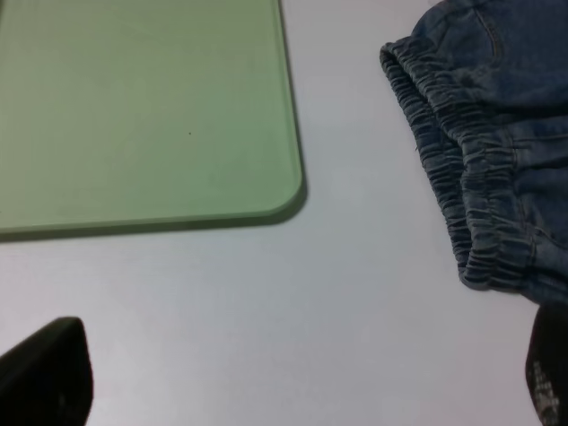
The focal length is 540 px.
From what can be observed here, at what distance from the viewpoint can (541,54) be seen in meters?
0.439

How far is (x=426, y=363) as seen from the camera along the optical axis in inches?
13.99

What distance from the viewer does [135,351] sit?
351 mm

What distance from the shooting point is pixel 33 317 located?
0.360 meters

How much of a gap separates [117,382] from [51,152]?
19.2cm

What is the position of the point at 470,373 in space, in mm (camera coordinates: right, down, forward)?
(120, 103, 354)

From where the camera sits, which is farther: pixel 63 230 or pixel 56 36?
pixel 56 36

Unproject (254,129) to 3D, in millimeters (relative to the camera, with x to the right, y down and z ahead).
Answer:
(-24, -69, 448)

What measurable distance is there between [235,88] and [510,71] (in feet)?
0.728

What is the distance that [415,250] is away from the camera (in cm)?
39.8

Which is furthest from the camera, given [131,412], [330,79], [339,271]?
[330,79]

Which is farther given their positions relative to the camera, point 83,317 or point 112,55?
point 112,55

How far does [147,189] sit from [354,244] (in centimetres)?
16.1

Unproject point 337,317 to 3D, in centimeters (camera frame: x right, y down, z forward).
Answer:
(3.6, 7.0, 36.9)

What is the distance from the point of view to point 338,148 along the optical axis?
44.4cm

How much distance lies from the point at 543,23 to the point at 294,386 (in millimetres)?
361

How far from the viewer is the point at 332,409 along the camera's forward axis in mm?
338

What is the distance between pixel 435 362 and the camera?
14.02 inches

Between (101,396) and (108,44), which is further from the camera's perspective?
(108,44)

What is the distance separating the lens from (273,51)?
0.494m

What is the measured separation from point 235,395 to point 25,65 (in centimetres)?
33.7

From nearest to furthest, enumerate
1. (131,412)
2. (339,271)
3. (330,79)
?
(131,412)
(339,271)
(330,79)

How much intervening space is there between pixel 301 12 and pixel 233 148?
0.584 ft
